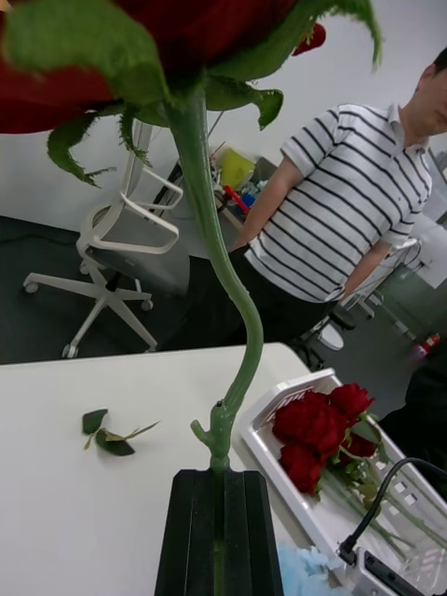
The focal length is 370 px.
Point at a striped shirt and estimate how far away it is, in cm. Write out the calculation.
Location: (358, 179)
Edge pixels: (256, 268), (403, 141)
Apparent size = sqrt((403 - 256)**2 + (268 - 141)**2) = 194 px
True size ~ 56.2 cm
Depth = focal length * true size / apparent size = 370 * 56.2 / 194 = 107.2 cm
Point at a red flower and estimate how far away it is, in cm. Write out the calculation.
Location: (303, 468)
Edge pixels: (282, 448), (316, 482)
Apparent size = sqrt((316 - 282)**2 + (482 - 448)**2) = 48 px
True size ~ 7.6 cm
Depth = focal length * true size / apparent size = 370 * 7.6 / 48 = 58.6 cm
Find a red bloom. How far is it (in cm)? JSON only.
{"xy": [360, 448], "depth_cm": 66.1}
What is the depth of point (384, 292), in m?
4.865
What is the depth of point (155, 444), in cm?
53.6
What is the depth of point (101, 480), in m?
0.448
